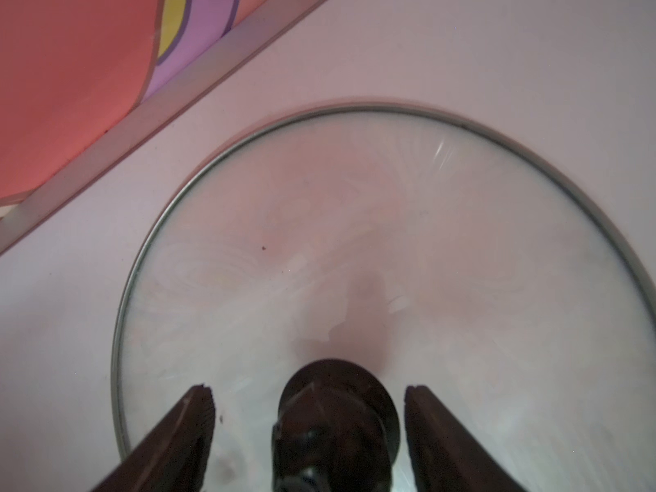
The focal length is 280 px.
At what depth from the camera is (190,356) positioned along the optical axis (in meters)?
0.144

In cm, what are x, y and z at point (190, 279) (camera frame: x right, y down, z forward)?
(-7.5, 1.7, 14.6)

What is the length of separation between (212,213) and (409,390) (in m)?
0.120

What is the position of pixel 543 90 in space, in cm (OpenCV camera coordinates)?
(9.3, -6.3, 12.3)

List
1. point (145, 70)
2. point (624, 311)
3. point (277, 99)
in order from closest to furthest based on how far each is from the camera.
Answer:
1. point (624, 311)
2. point (277, 99)
3. point (145, 70)

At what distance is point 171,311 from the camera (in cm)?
14.7

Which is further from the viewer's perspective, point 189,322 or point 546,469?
point 189,322

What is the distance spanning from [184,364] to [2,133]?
0.583 ft

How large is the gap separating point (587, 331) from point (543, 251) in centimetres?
3.3

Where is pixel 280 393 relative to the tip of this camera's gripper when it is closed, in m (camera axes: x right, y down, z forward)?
(-0.020, 0.016, 0.038)

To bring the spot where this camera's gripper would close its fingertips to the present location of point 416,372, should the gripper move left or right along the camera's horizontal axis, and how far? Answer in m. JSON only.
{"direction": "right", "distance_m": 0.042}

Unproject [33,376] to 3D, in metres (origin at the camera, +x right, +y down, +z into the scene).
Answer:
(-0.186, 0.077, 0.166)

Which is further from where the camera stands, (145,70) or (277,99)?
(145,70)

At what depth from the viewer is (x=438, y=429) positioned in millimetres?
74

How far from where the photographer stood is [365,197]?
0.130 metres

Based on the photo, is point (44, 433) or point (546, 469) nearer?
point (546, 469)

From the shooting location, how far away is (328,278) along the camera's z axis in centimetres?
13.1

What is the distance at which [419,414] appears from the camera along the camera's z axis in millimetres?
84

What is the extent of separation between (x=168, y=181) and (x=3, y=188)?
0.479ft

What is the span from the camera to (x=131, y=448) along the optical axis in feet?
0.489

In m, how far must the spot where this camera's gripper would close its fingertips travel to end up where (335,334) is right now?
0.037

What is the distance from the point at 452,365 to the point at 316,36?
164 mm

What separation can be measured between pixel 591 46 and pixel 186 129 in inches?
7.74

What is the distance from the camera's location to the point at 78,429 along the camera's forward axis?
15.7 cm

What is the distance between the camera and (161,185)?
0.155 meters

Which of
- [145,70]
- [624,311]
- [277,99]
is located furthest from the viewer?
[145,70]

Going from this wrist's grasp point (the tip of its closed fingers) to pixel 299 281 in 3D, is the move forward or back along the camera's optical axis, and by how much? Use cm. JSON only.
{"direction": "forward", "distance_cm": 3.9}
